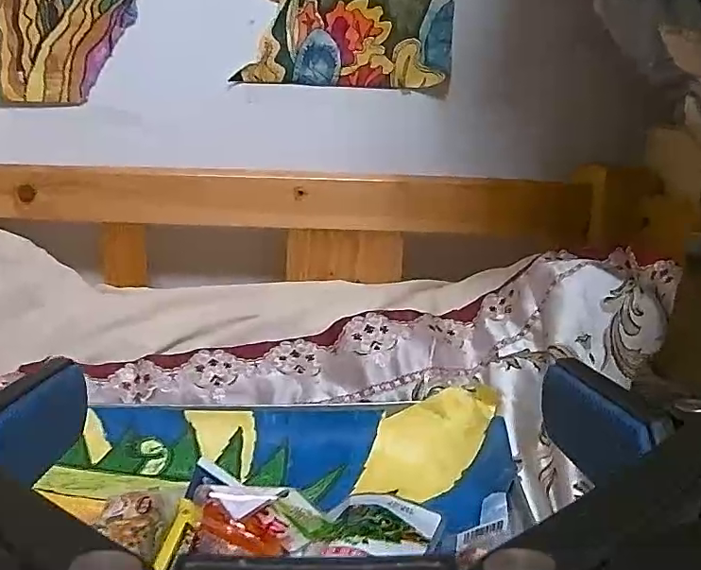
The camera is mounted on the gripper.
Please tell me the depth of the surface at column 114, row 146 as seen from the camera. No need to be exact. About 73 cm
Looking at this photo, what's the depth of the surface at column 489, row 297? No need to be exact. About 65 cm
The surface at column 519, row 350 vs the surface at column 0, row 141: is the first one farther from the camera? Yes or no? No
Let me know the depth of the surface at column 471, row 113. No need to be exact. About 75 cm
